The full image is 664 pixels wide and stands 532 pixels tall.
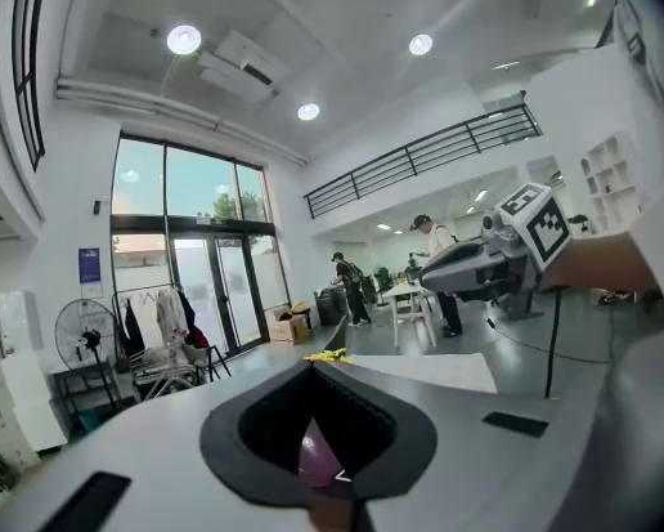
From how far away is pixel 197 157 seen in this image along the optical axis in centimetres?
325.4

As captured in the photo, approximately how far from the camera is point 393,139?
4.249 meters

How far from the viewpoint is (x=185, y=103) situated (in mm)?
2550

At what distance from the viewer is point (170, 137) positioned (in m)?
2.623

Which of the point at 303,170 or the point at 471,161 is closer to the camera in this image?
the point at 471,161

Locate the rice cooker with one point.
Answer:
(318,457)

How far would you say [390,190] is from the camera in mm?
4431

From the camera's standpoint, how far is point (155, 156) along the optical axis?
2.448 metres

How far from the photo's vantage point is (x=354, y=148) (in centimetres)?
475.2

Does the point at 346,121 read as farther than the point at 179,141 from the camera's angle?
Yes

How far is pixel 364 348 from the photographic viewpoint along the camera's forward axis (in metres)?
2.748

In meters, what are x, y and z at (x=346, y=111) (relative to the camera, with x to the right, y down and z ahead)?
(0.483, -4.086, 4.383)

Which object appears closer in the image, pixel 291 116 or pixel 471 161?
pixel 471 161

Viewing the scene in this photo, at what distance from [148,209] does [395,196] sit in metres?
5.000

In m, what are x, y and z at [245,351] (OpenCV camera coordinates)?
(-1.698, 1.707, 3.445)

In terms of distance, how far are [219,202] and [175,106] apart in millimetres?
2112

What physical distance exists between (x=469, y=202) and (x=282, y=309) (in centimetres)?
605.6

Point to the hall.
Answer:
(349, 287)

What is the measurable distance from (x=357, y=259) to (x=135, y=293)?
6.602 meters
